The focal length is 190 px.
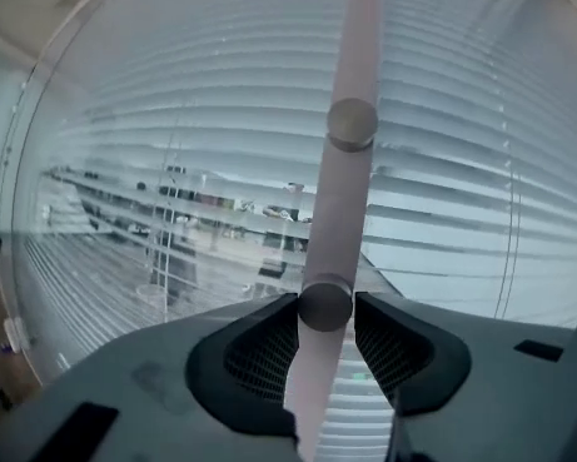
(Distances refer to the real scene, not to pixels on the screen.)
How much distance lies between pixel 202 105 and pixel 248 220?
0.121 metres

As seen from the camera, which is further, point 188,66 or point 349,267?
point 188,66

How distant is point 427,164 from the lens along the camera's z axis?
11.5 cm

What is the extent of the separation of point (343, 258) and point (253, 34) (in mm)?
230

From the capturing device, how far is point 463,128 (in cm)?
10.0

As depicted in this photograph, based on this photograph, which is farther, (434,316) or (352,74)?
(352,74)

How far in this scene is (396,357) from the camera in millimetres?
65

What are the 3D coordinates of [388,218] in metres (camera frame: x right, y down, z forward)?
(0.073, -0.008, 0.126)

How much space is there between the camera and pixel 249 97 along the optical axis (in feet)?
0.468

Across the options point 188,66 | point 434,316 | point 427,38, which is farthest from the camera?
point 188,66

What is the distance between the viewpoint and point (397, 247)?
127mm

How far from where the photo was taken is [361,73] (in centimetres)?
9.5

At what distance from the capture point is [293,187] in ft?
0.466

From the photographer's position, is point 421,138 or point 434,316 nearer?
point 434,316

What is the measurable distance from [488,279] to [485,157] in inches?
4.38

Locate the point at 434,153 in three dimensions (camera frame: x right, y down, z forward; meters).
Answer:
(0.114, -0.059, 0.112)

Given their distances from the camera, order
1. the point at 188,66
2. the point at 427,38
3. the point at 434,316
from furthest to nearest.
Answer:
the point at 188,66
the point at 427,38
the point at 434,316

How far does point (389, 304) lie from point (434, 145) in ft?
0.419

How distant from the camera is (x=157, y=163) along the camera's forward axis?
17.0 cm

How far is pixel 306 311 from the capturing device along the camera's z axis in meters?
0.104

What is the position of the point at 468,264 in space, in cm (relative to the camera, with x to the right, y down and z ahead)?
(14.6, 3.5, 11.5)

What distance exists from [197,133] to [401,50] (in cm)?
20.5
